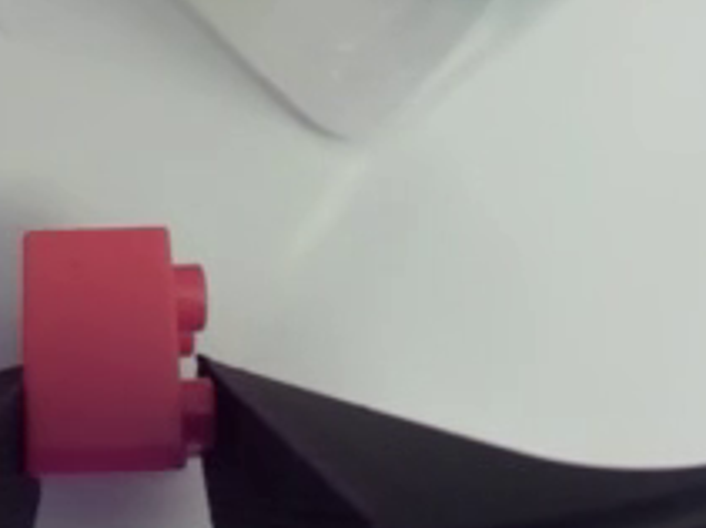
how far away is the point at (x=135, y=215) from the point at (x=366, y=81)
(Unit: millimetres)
It comes to 57 millimeters.
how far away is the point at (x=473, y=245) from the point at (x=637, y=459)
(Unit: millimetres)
It comes to 62 millimeters.
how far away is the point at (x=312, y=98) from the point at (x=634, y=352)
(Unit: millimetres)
It comes to 91 millimeters.
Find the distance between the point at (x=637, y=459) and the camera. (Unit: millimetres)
Around 158 millimeters.
